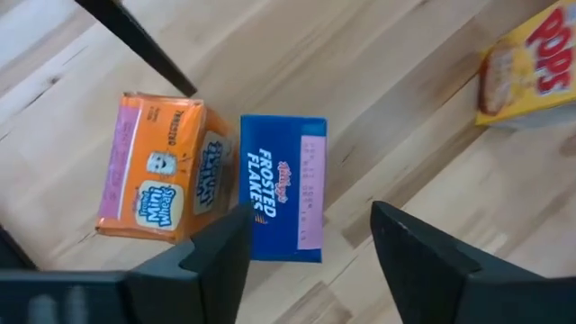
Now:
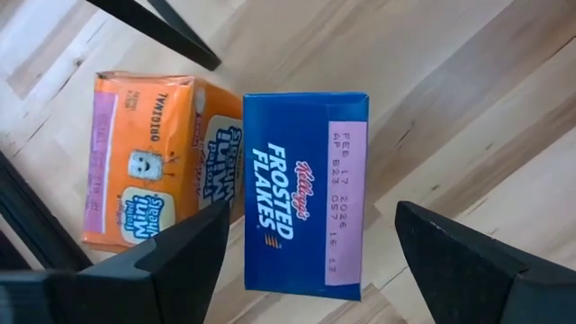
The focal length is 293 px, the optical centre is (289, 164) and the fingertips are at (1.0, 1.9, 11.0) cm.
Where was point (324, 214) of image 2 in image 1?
[297, 198]
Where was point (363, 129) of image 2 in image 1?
[323, 141]
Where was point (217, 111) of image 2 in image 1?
[210, 127]
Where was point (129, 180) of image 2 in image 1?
[147, 175]
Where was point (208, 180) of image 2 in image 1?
[200, 182]
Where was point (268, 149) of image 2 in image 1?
[259, 153]
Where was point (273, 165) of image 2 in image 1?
[262, 164]
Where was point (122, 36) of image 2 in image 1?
[104, 60]
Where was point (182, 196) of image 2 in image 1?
[189, 188]
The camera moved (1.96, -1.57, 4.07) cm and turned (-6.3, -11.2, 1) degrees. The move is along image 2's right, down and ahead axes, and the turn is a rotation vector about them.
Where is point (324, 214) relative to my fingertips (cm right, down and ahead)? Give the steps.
In image 1: (297, 198)
Lens distortion: small
With the camera's turn undone = (297, 198) rotated by (6.3, 11.2, -1) degrees = (356, 165)
Shift in y = 165 - 214 = -49 px
Pixels from centre = 165 - 164 = 1 px
Depth = (focal length * move down - pixels from centre * move ahead) / shift = (293 * (-1.57) - 1 * 4.07) / (-49) = (-460.01 - 4.07) / (-49) = -464.08 / (-49) = 9.5 cm
Right of the camera = (x - centre x) * depth / focal length = (324 - 289) * 9.5 / 293 = 1.1 cm
Down from the camera = (y - centre y) * depth / focal length = (214 - 164) * 9.5 / 293 = 1.6 cm
Offset = (right, down, depth) - fingertips = (1.1, 1.6, 9.5) - (1.0, 1.9, 11.0) = (0.1, -0.3, -1.5) cm
Would the fingertips close on that exact spot? yes
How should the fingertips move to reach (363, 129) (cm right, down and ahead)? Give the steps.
In image 1: (323, 141)
Lens distortion: small
With the camera's turn undone = (323, 141) rotated by (6.3, 11.2, -1) degrees = (384, 105)
Shift in y = 105 - 129 = -24 px
Pixels from centre = 105 - 164 = -59 px
Depth = (focal length * move down - pixels from centre * move ahead) / shift = (293 * (-1.57) - (-59) * 4.07) / (-24) = (-460.01 - (-240.13)) / (-24) = -219.88 / (-24) = 9.2 cm
Right of the camera = (x - centre x) * depth / focal length = (363 - 289) * 9.2 / 293 = 2.3 cm
Down from the camera = (y - centre y) * depth / focal length = (129 - 164) * 9.2 / 293 = -1.1 cm
Offset = (right, down, depth) - fingertips = (2.3, -1.1, 9.2) - (1.0, 1.9, 11.0) = (1.3, -3.0, -1.8) cm
Would the fingertips close on that exact spot? no
